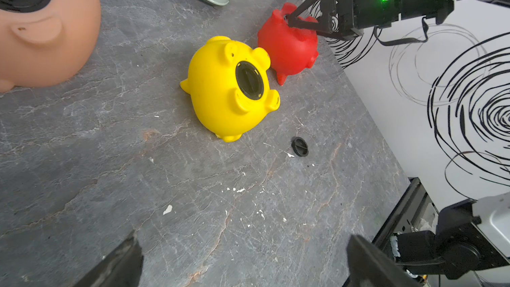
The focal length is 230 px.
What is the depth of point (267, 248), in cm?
28.5
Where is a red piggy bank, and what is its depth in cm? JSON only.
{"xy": [289, 44], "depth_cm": 40.5}
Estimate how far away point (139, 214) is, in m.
0.223
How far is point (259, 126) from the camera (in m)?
0.377
